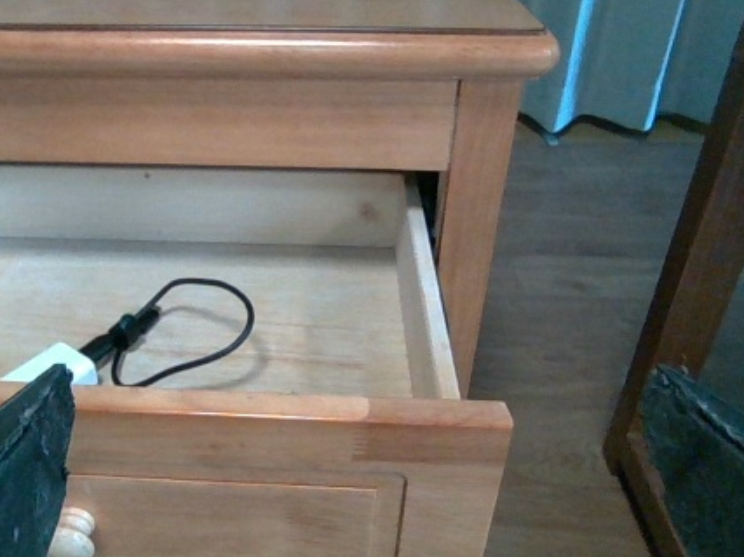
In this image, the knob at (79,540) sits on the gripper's left.
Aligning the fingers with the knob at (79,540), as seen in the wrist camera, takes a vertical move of 0.195 metres down.
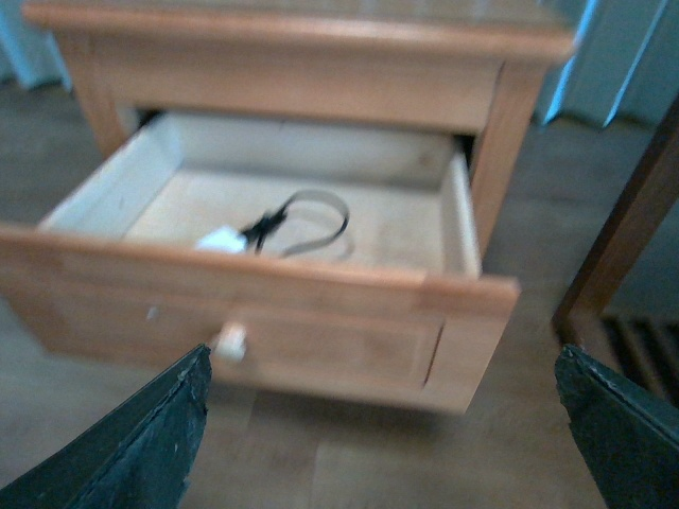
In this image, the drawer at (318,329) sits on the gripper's left.
